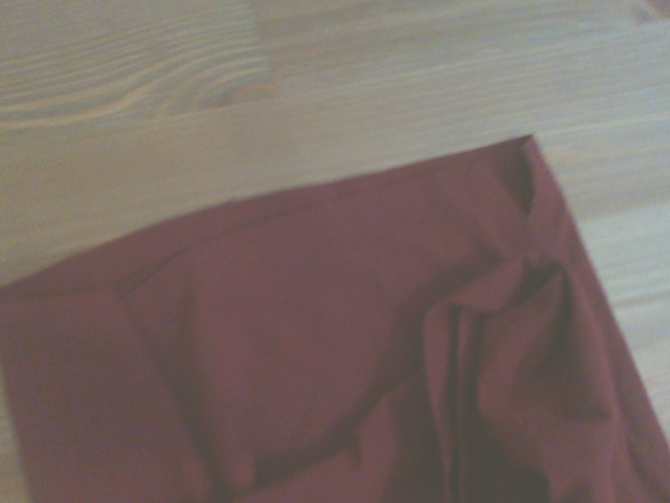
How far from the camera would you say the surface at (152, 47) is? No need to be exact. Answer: About 0.30m.
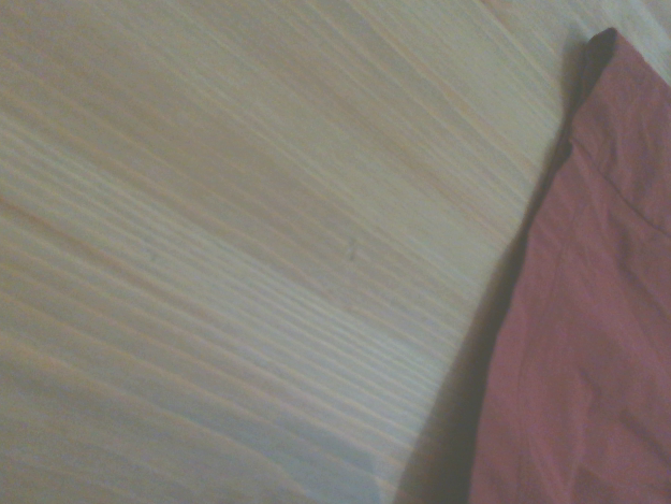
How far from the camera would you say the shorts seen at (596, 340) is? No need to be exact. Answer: About 0.25m.
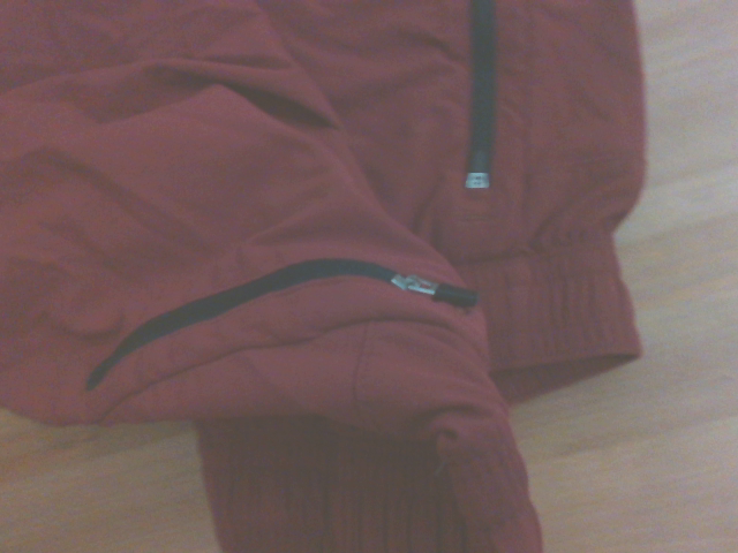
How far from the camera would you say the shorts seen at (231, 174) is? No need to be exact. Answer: About 0.26m.
